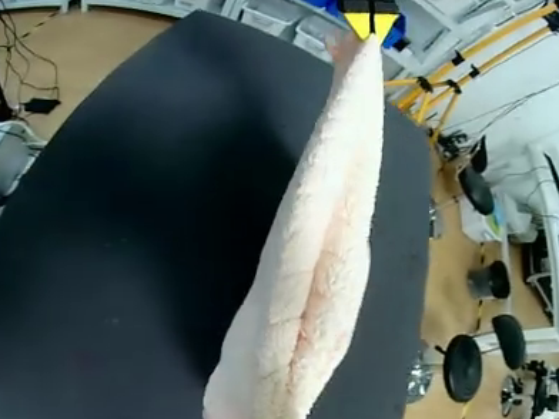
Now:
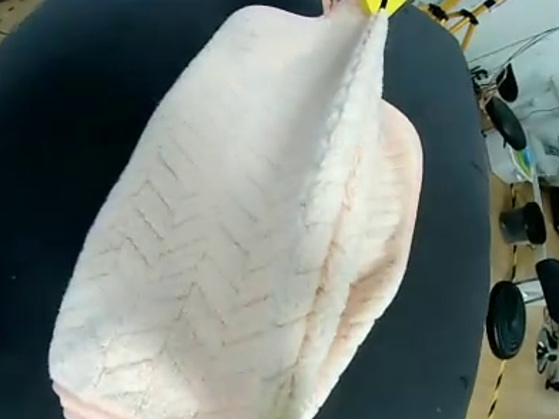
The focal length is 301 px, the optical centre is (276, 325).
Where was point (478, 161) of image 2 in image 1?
[424, 254]
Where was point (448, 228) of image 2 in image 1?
[390, 309]
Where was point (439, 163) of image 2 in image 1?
[391, 262]
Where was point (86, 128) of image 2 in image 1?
[165, 230]
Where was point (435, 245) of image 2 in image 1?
[379, 322]
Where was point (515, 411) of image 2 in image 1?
out of view
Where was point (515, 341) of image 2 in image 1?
[470, 386]
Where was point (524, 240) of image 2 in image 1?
[488, 295]
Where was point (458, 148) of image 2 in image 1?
[408, 247]
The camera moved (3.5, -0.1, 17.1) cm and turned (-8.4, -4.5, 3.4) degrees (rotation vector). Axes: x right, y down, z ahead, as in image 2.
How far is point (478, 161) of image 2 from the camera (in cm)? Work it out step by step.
In image 1: (424, 254)
Lens distortion: too large to triangulate
Depth ≈ 29.9 cm
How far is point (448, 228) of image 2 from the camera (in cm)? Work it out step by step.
In image 1: (390, 309)
Lens distortion: too large to triangulate
Depth ≈ 27.5 cm
